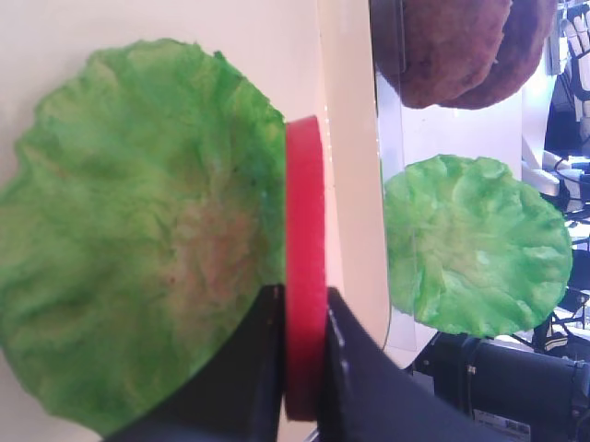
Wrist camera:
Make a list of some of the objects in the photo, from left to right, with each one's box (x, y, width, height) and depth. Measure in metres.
1. green lettuce leaf: [0, 40, 285, 395]; 0.130 m
2. white cutting board: [0, 0, 389, 442]; 0.219 m
3. clear plastic container: [370, 0, 197, 366]; 0.566 m
4. brown meat patty: [372, 0, 139, 109]; 0.208 m
5. green lettuce leaf: [384, 156, 188, 180]; 0.275 m
6. brown meat patty: [442, 0, 115, 110]; 0.222 m

